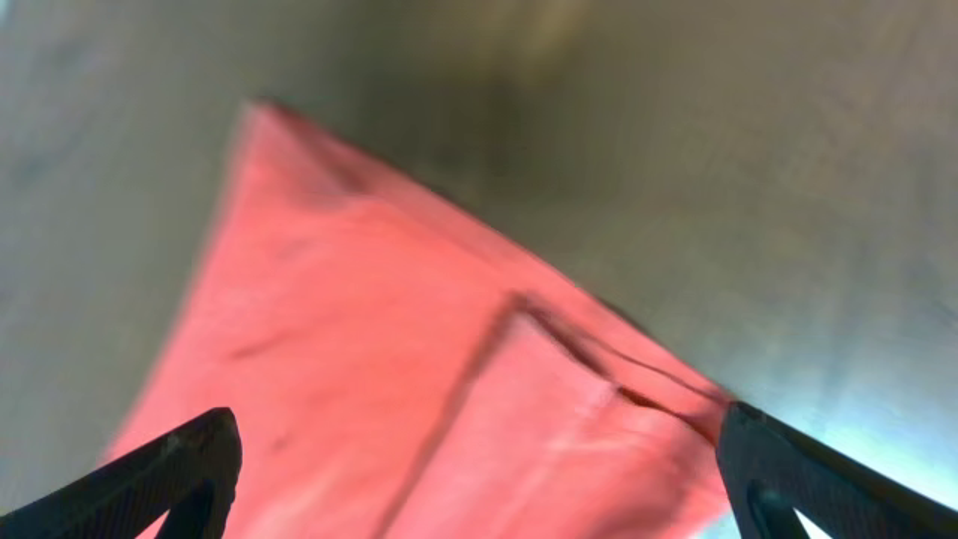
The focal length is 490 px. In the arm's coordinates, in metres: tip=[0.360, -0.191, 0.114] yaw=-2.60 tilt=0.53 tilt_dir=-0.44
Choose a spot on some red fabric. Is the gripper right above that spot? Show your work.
Red fabric: pixel (460, 409)
Spot straight below the gripper: (561, 349)
Error right in the picture ≈ -0.046 m
Error up in the picture ≈ -0.030 m
Picture right, in the arm's axes = (cos(yaw), sin(yaw)) = (cos(-2.60), sin(-2.60)) = (-0.857, -0.516)
Picture up, in the arm's axes = (-sin(yaw), cos(yaw)) = (0.516, -0.857)
Move = error right × picture right + error up × picture up = -0.046 × (-0.857, -0.516) + (-0.030) × (0.516, -0.857) = (0.024, 0.049) m
Goal = tip + move = (0.360, -0.191) + (0.024, 0.049) = (0.384, -0.142) m
Length of the move = √(0.024² + 0.049²) = 0.055 m
Lined up (within 0.02 m)? 0.055 ≥ 0.02, so no
